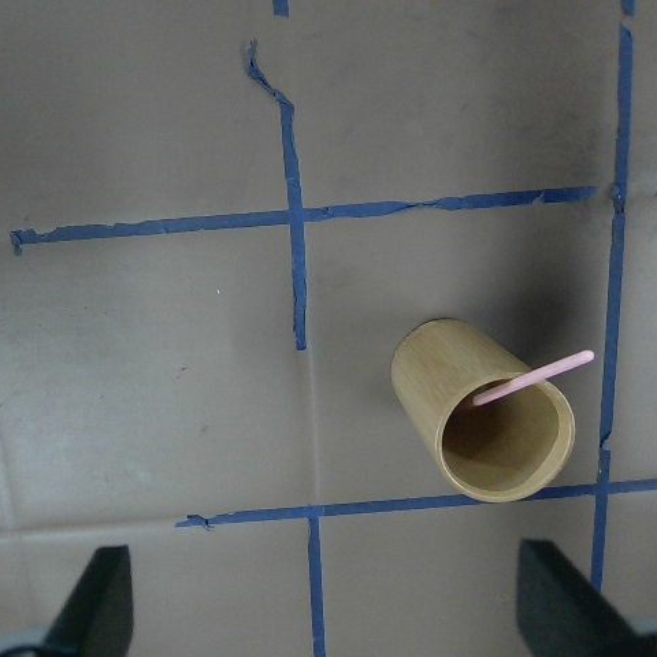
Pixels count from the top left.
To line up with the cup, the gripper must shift right.
